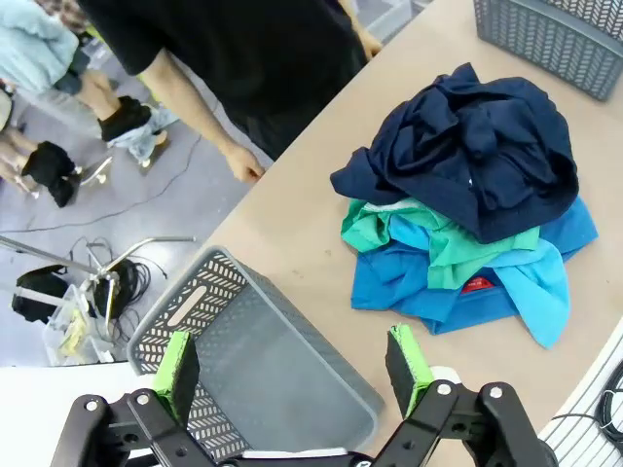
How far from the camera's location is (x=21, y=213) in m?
2.686

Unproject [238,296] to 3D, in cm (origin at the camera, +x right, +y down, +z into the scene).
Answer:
(-11.5, 9.7, 54.5)

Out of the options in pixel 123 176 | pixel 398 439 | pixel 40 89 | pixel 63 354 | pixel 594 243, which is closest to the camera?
pixel 398 439

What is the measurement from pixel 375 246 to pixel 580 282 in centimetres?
29.9

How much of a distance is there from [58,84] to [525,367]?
77.68 inches

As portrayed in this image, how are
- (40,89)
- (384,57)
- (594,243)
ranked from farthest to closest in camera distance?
(40,89) > (384,57) > (594,243)

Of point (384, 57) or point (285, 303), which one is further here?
point (384, 57)

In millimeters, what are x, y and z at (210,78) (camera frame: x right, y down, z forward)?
(-200, -310, 636)

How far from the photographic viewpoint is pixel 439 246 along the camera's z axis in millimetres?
371

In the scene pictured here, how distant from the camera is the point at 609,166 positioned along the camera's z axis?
40.0 cm

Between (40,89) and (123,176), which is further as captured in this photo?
(123,176)

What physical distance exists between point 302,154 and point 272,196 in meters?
0.088

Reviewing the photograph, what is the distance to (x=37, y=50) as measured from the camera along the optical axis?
1.039 metres

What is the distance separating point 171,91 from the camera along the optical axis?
63.3 centimetres

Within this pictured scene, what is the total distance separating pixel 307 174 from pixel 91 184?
237.2 cm

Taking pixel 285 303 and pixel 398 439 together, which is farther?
pixel 285 303

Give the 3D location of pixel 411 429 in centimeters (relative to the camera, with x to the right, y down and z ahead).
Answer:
(2.5, 4.9, 7.8)

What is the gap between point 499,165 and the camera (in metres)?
0.344

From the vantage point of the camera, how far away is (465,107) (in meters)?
0.378

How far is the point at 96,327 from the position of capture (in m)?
1.724

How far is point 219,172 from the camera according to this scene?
1.803m

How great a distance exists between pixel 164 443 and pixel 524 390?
0.459 metres

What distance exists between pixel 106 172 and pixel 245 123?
6.469 feet
